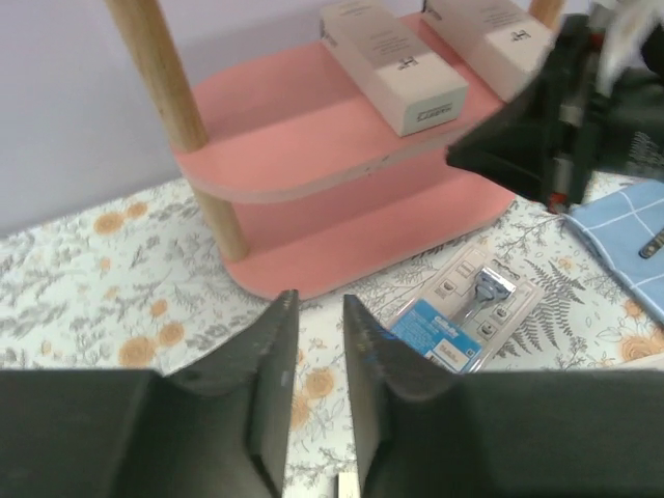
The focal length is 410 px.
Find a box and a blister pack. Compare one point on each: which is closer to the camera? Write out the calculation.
Box: at (416, 90), depth ≈ 30.9 cm
Blister pack: at (475, 301), depth ≈ 44.9 cm
Compare the depths: 30.9 < 44.9
Answer: box
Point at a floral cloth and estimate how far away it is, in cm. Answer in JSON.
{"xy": [120, 284], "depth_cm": 49.5}
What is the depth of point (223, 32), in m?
0.478
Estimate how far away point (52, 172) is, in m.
0.509
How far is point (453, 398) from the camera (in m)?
0.032
